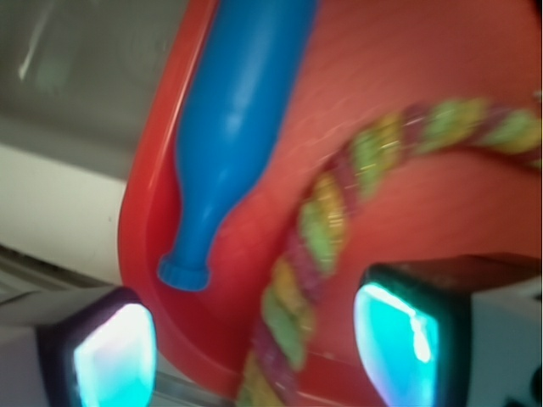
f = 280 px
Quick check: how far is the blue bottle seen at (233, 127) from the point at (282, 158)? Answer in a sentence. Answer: It's about 3.0 cm.
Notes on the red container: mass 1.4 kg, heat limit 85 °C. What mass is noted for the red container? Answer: 1.4 kg
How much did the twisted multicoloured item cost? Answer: The photo can't tell.
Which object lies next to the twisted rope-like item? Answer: The blue bottle-shaped object.
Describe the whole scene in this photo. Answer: A red tray or container holds a blue bottle-shaped object and a twisted rope-like item in green, yellow and dark pink. Two gripper fingers with glowing bluish pads reach in from the lower corners. A grey surface and some pale surfaces can be seen outside the tray on the left.
